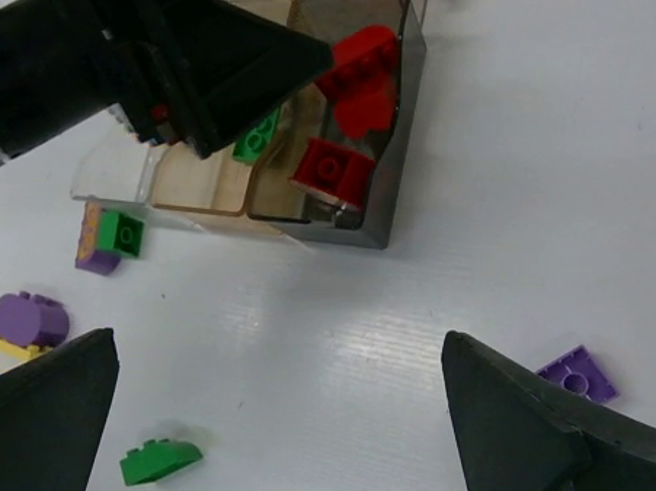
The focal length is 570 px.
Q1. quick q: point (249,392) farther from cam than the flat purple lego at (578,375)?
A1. Yes

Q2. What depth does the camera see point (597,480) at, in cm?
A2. 7.2 cm

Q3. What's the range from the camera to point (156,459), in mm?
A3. 381 mm

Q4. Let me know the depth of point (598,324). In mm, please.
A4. 331 mm

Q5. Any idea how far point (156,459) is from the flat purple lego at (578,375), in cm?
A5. 27.4 cm

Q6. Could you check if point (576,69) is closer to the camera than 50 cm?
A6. Yes

